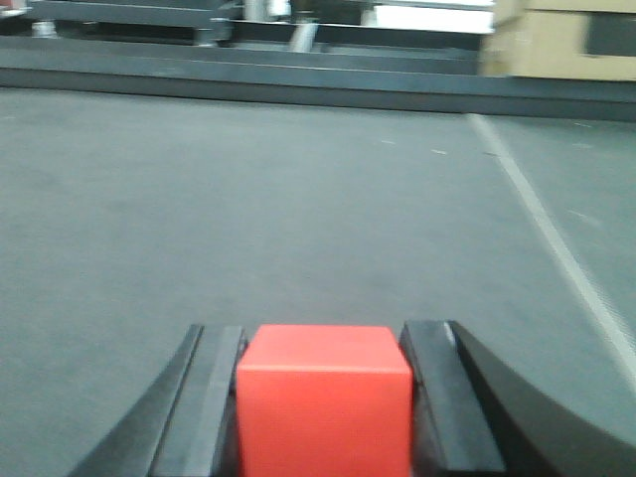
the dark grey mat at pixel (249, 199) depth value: 0.71 m
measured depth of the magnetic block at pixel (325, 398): 0.10 m
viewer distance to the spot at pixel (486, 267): 0.59 m
